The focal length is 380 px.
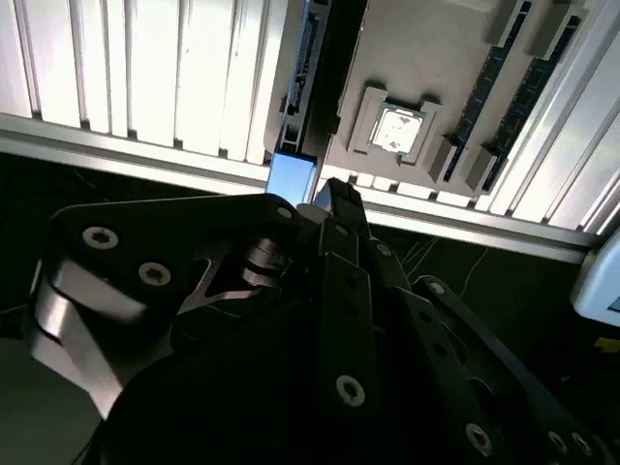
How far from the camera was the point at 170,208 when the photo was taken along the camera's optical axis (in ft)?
0.299

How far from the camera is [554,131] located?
12.97 inches

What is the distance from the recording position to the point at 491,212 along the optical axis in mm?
372

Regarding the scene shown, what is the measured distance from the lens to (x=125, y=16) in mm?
285

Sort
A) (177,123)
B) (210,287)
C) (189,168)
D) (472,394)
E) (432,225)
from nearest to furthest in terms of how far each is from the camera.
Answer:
(472,394)
(210,287)
(177,123)
(189,168)
(432,225)

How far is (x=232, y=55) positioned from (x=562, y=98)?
0.272 m

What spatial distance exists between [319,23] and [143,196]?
1.267 metres

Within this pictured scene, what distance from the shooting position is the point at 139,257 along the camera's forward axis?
0.243 ft

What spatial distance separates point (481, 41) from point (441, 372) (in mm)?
289

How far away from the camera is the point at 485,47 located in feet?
0.946

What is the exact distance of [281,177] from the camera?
0.181 m

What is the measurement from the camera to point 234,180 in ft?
1.173

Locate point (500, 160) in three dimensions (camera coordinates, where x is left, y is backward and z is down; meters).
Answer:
(-0.157, -0.312, -0.058)

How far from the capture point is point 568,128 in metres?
0.328

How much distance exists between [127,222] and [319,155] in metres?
0.113

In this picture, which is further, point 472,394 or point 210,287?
point 210,287

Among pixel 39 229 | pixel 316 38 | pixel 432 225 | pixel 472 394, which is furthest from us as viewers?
pixel 39 229

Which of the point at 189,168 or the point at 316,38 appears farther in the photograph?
the point at 189,168

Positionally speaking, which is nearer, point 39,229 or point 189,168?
point 189,168

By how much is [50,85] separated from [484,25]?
1.131 feet

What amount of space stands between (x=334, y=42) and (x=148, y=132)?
232 millimetres

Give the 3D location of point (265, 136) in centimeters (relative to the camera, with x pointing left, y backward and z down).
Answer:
(3.7, -32.9, -8.1)

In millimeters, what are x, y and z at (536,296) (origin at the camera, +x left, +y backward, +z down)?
(-928, -1551, 271)
